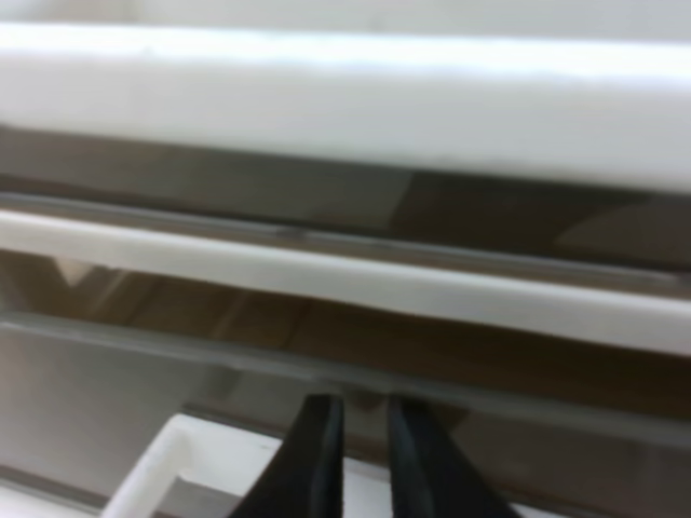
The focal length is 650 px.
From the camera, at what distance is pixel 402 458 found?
0.336 feet

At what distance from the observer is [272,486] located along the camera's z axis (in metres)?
0.09

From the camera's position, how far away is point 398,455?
105 millimetres

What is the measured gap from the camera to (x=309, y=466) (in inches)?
3.56

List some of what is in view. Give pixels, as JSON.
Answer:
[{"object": "white loop handle", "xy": [163, 465]}]

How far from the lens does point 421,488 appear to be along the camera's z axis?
87 millimetres
